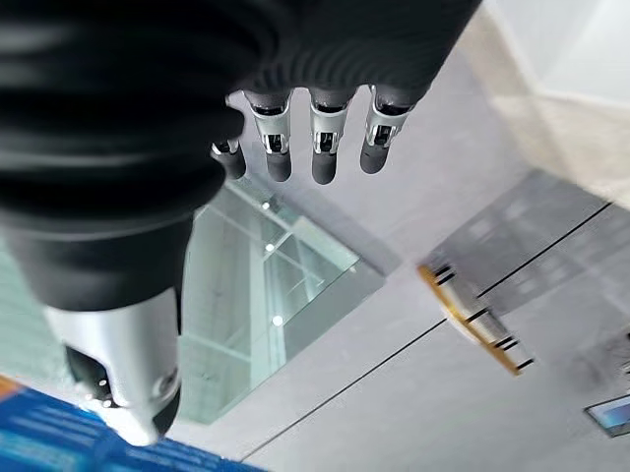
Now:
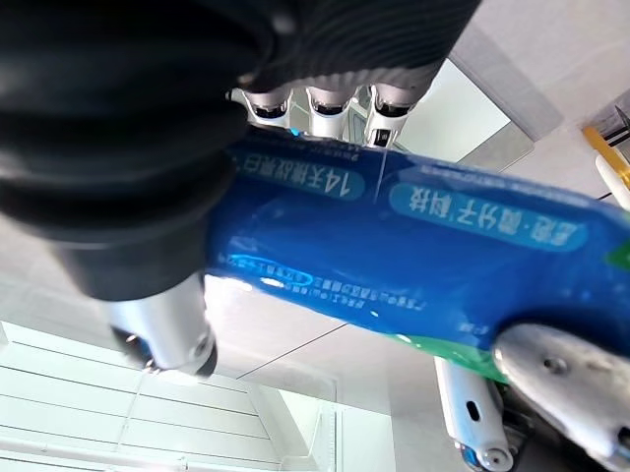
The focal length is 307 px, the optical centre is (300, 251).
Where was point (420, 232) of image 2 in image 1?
out of view
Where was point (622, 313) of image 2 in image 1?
out of view
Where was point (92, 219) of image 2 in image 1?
on the gripper
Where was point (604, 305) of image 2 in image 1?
out of view
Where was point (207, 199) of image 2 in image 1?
on the gripper
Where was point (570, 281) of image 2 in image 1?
out of view
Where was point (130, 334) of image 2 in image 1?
on the gripper
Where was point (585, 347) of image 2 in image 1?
out of view
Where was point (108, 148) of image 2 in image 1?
on the gripper
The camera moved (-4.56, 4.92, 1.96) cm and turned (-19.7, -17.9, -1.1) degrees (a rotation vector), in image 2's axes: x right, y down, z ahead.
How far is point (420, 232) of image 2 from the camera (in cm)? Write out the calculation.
Same point in image 1: out of view, so can't triangulate
Depth by eye ≈ 8.1 cm
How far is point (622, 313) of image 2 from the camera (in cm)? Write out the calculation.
Same point in image 1: out of view, so can't triangulate
Depth by eye ≈ 6.6 cm
